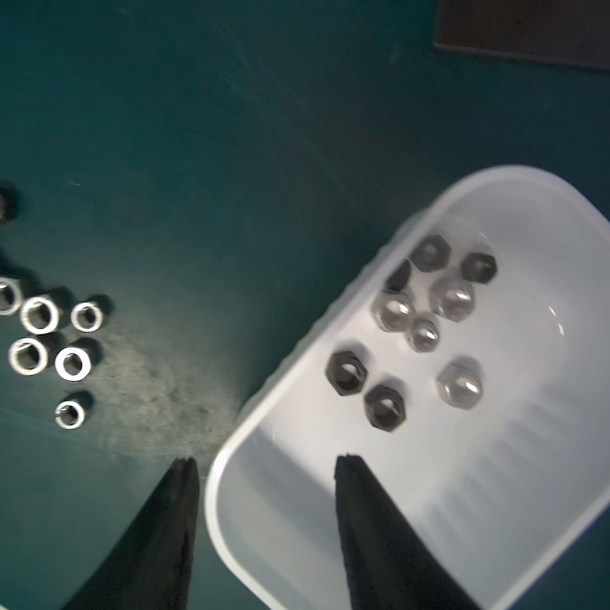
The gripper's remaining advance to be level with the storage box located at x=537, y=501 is 3in.
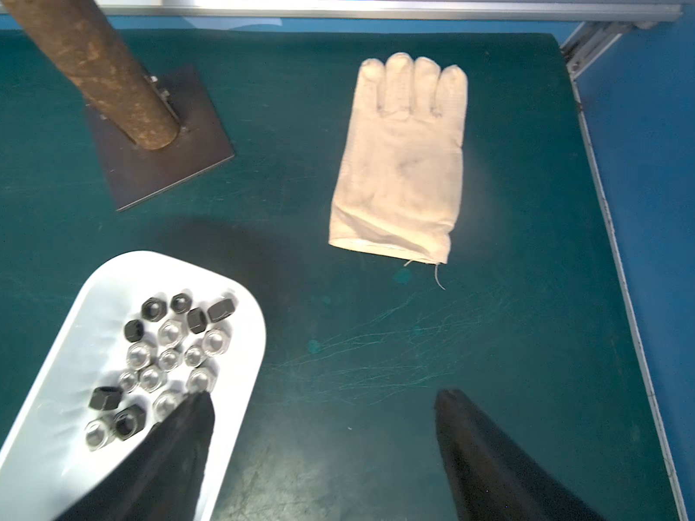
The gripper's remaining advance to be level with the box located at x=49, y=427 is 4in.
